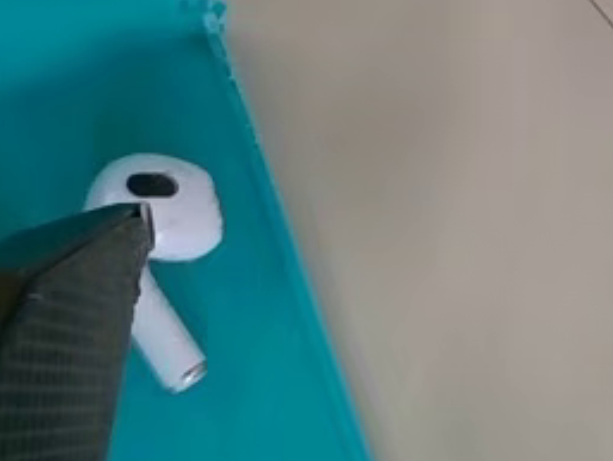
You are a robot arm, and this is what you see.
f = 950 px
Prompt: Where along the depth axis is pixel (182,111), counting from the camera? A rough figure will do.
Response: Around 17 cm

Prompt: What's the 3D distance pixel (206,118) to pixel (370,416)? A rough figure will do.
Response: Around 6 cm

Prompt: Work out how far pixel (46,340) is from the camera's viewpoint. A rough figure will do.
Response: Around 8 cm

